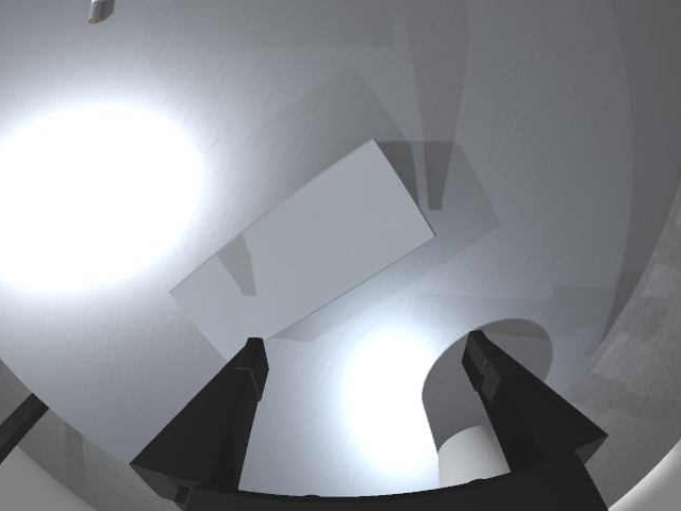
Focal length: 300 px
**Based on the wrist camera, what up or down move of the end effector aligns it with the block at pixel (305, 251)? I need it in cm.**
3.7cm up

**Should the TCP slide left or right to align with the block at pixel (305, 251)?**
left

**In the wrist-mounted camera's picture, how far above or below the tool's aim does pixel (522, 100) appear? I need it in cm.**
11.5cm up

**In end-effector terms, how much left/right and up/down until the tool tip points at pixel (273, 45)? I need it in cm.**
4.6cm left; 13.9cm up

**To center the gripper's aim on pixel (219, 225), which vertical direction in the camera picture?**
up

**How much approach distance remains between the fingertips and the block at pixel (305, 251)? I need it in cm.**
2.4cm

**Does the TCP fall short of pixel (219, 225) after 3cm along its heading?**
yes

**How far in the gripper's pointing direction does pixel (522, 100) lie beyond the fingertips? I need it in cm.**
5.8cm

